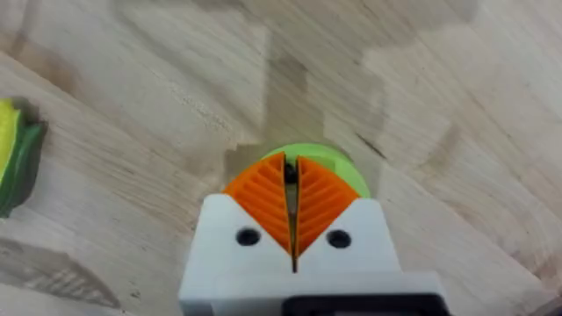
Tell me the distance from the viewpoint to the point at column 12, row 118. About 0.187m from the camera.
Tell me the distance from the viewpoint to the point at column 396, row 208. About 0.237m from the camera.
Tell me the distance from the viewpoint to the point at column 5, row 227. About 0.231m from the camera.
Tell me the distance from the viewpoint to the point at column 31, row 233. About 0.234m from the camera.
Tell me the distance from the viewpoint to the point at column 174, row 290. About 0.258m from the camera.
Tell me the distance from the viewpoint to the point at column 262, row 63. About 0.196m from the camera.
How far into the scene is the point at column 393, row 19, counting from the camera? It's 0.190m away.
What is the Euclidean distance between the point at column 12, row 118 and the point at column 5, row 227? Roughly 0.096m.
